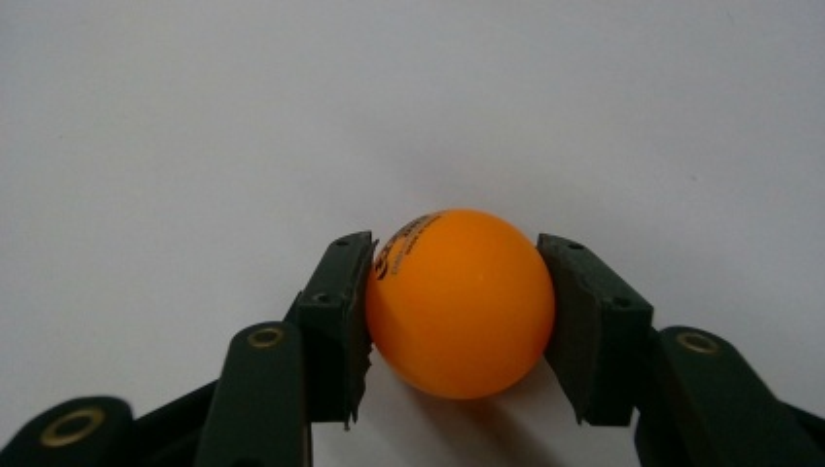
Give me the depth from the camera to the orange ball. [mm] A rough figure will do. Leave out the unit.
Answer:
69
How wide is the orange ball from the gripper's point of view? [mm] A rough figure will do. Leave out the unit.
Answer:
34
